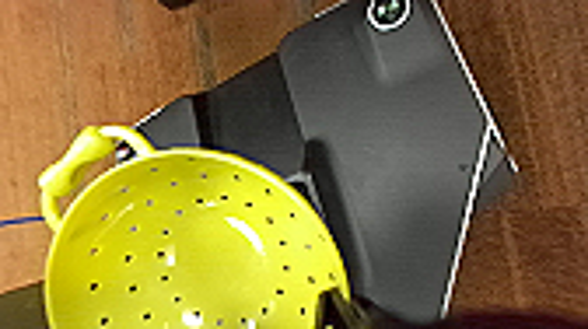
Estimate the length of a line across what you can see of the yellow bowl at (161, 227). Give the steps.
Real span ≈ 12.0 cm
Opposite edges: (50, 227), (323, 227)
Span in pixels = 323 − 50 = 273 px
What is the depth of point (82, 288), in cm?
14.5
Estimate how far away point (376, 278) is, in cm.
40.1
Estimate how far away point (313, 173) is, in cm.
42.3
